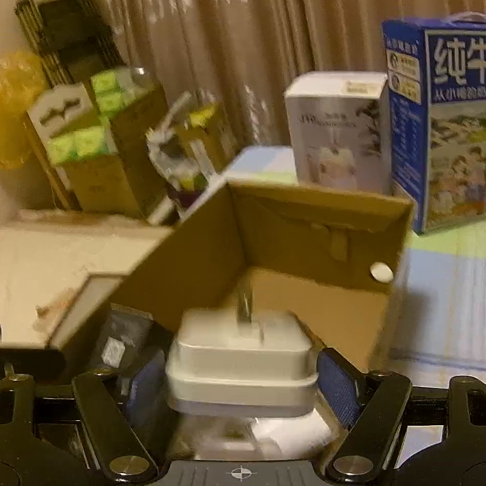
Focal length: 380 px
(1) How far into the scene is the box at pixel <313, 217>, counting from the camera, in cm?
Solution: Around 39.8 centimetres.
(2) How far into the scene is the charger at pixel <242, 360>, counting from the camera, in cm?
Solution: Around 12.3 centimetres.
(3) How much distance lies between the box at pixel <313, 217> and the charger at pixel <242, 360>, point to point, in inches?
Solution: Best guess: 11.7 inches.
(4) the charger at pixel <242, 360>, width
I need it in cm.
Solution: About 3.5 centimetres across.
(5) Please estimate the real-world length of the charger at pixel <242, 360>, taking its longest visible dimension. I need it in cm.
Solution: I'd guess 5.0 centimetres.
